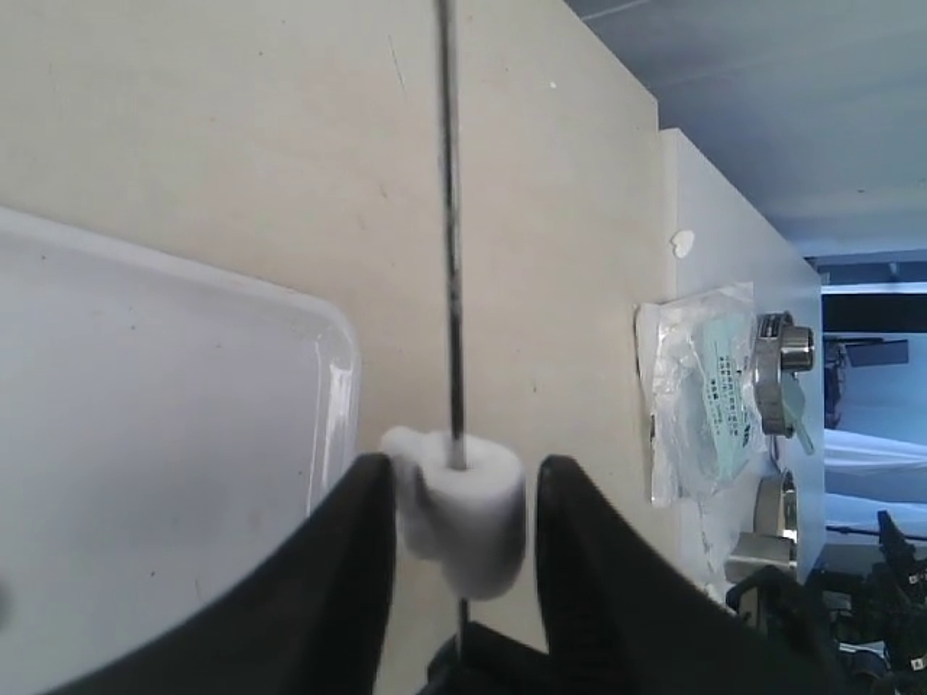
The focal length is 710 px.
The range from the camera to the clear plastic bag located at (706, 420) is 771 millimetres.
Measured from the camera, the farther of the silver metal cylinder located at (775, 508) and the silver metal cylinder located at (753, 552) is the silver metal cylinder located at (775, 508).
